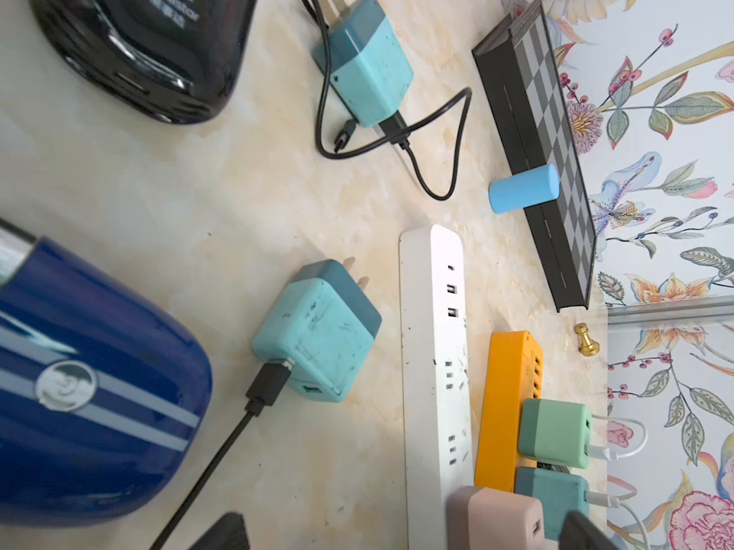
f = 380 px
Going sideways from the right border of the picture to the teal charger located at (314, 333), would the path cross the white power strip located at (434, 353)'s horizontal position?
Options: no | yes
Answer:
yes
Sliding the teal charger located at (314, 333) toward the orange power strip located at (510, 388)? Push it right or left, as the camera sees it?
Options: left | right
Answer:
right
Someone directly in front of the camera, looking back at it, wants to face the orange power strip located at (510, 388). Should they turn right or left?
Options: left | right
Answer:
left
